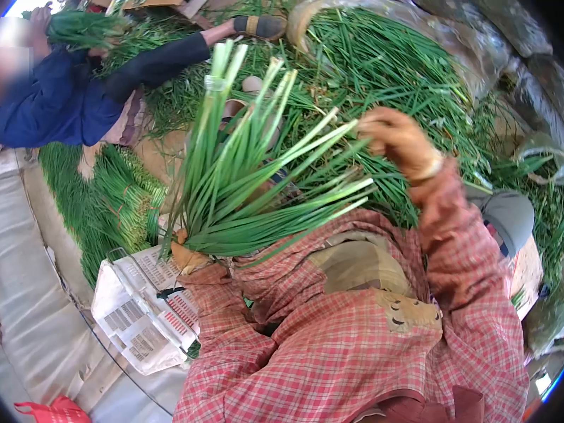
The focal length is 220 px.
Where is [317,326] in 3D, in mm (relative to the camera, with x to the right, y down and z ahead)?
(44, 135, 229)

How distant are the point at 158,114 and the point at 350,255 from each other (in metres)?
0.877

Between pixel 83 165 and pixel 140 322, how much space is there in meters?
1.055

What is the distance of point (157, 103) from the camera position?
2.233ft

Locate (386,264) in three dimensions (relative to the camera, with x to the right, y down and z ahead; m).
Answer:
(0.154, 0.077, 0.284)

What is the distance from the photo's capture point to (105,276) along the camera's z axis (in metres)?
0.596

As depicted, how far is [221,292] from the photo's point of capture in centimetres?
34.4

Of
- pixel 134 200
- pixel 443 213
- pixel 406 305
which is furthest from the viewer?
pixel 134 200

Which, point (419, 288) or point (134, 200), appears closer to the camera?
point (419, 288)

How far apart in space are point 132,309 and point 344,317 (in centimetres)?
124.1

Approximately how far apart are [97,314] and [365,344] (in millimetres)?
1234

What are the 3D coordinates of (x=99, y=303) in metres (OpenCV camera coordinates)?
(-0.859, 0.439, 0.683)

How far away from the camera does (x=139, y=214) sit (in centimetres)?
72.4

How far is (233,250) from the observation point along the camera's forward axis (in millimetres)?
335

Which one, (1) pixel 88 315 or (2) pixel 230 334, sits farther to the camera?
(1) pixel 88 315

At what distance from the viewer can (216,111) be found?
0.223m

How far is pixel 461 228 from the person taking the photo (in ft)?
0.684

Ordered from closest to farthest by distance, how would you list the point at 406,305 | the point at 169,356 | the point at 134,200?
1. the point at 406,305
2. the point at 134,200
3. the point at 169,356

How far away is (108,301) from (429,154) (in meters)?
1.290

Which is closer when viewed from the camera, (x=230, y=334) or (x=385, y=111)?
(x=385, y=111)

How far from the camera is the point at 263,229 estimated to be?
1.052 ft

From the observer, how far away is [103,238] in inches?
34.02

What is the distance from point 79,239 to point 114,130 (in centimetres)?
93.6
